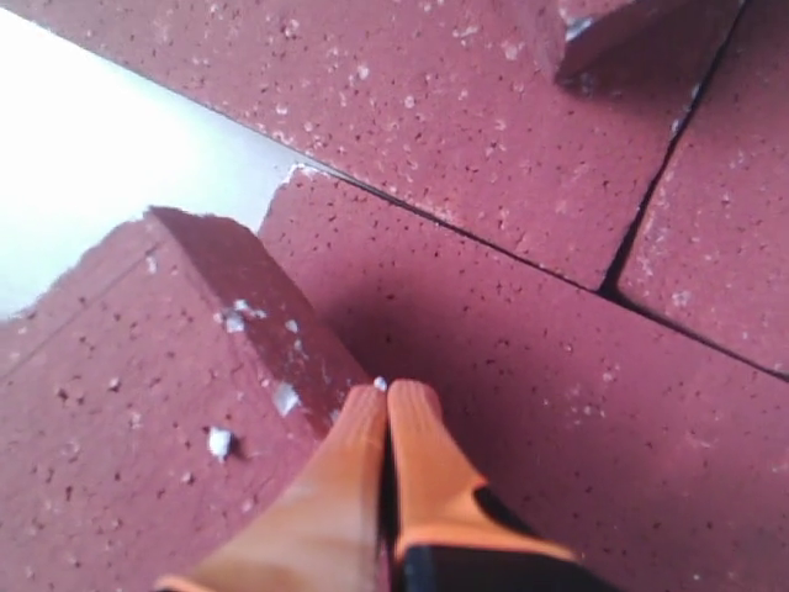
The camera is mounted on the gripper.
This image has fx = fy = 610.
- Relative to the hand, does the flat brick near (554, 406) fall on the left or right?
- right
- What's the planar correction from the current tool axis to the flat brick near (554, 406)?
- right 5.3 centimetres / down 3.8 centimetres
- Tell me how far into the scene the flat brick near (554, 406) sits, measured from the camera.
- 19.7 centimetres
